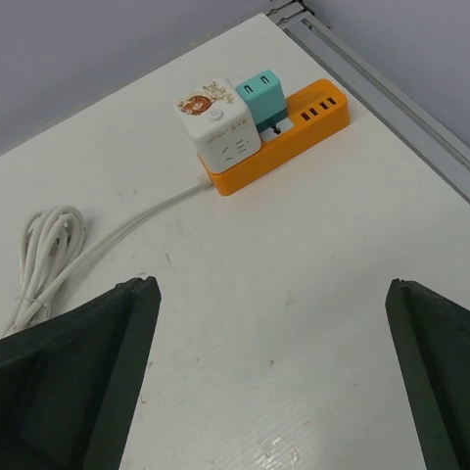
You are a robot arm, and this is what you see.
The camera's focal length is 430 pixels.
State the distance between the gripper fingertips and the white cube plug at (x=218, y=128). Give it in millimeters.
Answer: 250 millimeters
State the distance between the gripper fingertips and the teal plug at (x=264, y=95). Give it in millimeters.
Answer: 288 millimeters
